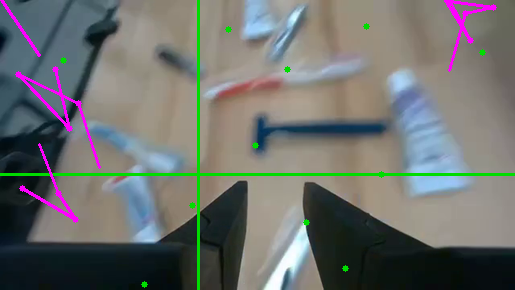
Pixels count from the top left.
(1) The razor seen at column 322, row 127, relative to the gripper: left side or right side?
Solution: right
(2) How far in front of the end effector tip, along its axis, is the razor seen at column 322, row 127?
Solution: 11.9 cm
